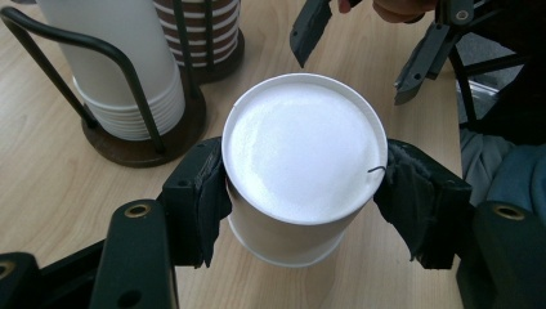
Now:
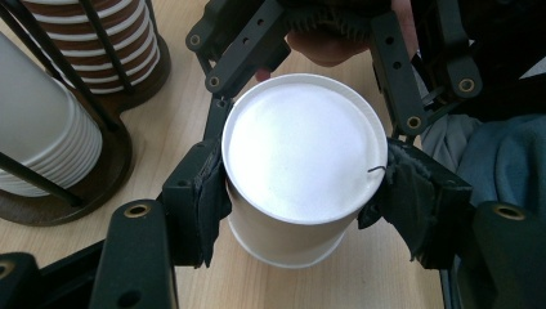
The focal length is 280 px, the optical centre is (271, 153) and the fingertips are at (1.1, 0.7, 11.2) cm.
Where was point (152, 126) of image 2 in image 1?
[223, 101]
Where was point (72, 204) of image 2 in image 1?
[158, 150]
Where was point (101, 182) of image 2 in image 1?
[181, 138]
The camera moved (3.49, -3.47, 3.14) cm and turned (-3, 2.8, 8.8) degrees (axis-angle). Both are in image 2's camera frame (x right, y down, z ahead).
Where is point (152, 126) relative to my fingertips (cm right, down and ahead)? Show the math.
Same point in image 1: (223, 101)
Lens distortion: small
Corrected for the turn = (223, 101) rotated by (3, -2.8, -8.8) degrees = (200, 94)
Disparity in x = 200 - 152 = 48 px
Pixels from centre = 200 - 271 = -71 px
Depth = (focal length * move right - pixels from centre * move ahead) / disparity = (280 * 3.49 - (-71) * 3.14) / 48 = (977.2 - (-222.94)) / 48 = 1200.14 / 48 = 25.0 cm
Right of the camera = (x - centre x) * depth / focal length = (152 - 271) * 25.0 / 280 = -10.6 cm
Down from the camera = (y - centre y) * depth / focal length = (126 - 153) * 25.0 / 280 = -2.4 cm
From the fingertips = (right, down, depth) - fingertips = (-10.6, -2.4, 25.0) - (1.1, 0.7, 11.2) = (-11.7, -3.1, 13.8) cm
Would closing now pinch that exact spot? no
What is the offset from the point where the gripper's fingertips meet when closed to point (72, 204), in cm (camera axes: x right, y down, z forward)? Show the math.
Same point in image 1: (158, 150)
Lens distortion: small
Corrected for the turn = (158, 150) rotated by (3, -2.8, -8.8) degrees = (142, 154)
Disparity in x = 142 - 72 = 70 px
Pixels from centre = 142 - 271 = -129 px
Depth = (focal length * move right - pixels from centre * move ahead) / disparity = (280 * 3.49 - (-129) * 3.14) / 70 = (977.2 - (-405.06)) / 70 = 1382.26 / 70 = 19.7 cm
Right of the camera ~ -14.2 cm
Down from the camera ~ 3.6 cm
From the fingertips = (right, down, depth) - fingertips = (-14.2, 3.6, 19.7) - (1.1, 0.7, 11.2) = (-15.3, 2.9, 8.5) cm
Would closing now pinch that exact spot? no
